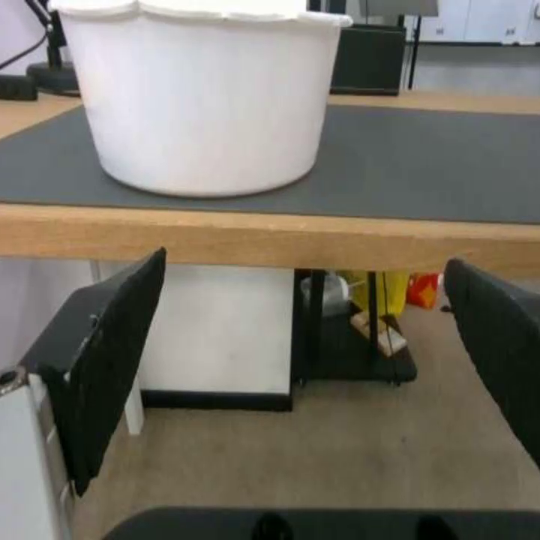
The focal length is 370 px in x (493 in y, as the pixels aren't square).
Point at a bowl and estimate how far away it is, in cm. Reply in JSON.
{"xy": [205, 97], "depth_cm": 23.7}
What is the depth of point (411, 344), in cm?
150.4
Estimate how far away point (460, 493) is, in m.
1.032
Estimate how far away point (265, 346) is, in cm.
114.8
